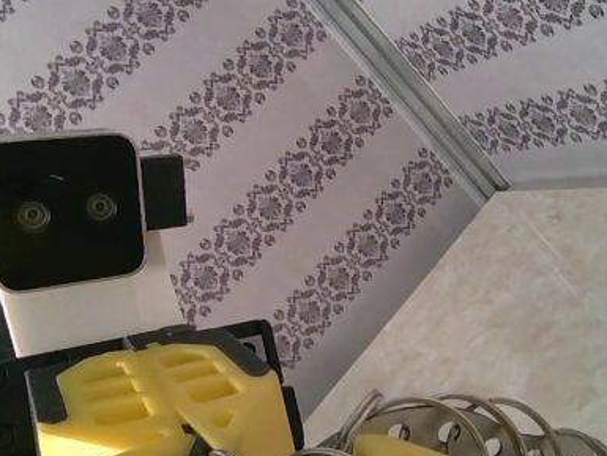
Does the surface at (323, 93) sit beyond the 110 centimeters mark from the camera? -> no
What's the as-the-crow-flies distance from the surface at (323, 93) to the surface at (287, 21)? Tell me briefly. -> It's about 10.2 centimeters.
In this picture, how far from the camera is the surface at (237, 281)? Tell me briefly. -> 77.9 centimeters.
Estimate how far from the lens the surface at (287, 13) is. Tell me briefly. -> 79.0 centimeters or so.
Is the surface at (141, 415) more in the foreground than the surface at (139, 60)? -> yes
